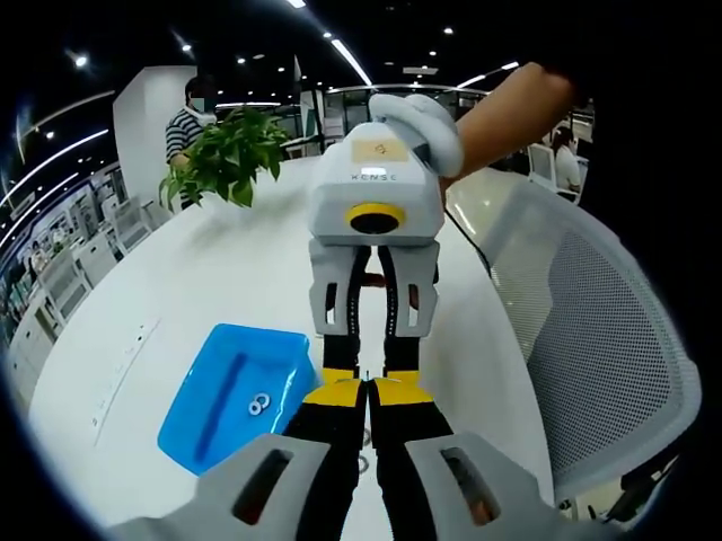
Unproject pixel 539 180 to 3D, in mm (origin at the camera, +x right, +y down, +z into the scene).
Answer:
(1609, -842, 1664)

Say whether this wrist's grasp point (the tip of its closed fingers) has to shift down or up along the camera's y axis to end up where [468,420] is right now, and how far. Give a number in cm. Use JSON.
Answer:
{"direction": "down", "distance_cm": 8.4}

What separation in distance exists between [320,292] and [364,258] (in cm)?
3.8

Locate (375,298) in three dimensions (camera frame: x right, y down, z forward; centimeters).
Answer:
(1.2, 3.7, 33.4)

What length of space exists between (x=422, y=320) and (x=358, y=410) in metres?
0.080

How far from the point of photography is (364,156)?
95 mm

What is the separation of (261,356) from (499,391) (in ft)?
0.876

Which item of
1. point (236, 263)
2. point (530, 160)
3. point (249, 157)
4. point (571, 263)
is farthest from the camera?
point (530, 160)

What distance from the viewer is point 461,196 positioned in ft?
9.815

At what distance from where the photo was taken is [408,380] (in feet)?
0.455

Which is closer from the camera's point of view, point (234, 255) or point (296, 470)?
point (296, 470)

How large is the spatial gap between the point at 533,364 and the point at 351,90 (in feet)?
20.473

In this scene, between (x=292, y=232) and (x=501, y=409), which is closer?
(x=501, y=409)

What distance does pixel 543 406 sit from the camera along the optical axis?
7.25 inches

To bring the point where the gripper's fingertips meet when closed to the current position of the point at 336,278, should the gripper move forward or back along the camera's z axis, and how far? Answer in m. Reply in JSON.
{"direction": "forward", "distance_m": 0.039}

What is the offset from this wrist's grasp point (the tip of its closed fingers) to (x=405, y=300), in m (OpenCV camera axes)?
(0.021, -0.040, 0.033)

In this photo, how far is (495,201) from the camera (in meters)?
2.837

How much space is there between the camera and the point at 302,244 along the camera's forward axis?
480 mm

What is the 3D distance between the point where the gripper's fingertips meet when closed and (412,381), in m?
0.036

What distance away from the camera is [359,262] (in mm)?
160

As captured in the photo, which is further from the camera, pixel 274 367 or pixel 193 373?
pixel 274 367

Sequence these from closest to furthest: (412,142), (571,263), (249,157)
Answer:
(412,142) < (571,263) < (249,157)

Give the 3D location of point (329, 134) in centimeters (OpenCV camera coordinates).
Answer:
(-91.0, -344.1, 524.8)

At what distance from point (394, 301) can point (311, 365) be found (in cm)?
13.6

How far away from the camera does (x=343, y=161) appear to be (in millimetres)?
94

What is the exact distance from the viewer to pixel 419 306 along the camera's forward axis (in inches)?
5.81

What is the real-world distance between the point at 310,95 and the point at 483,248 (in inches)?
73.33
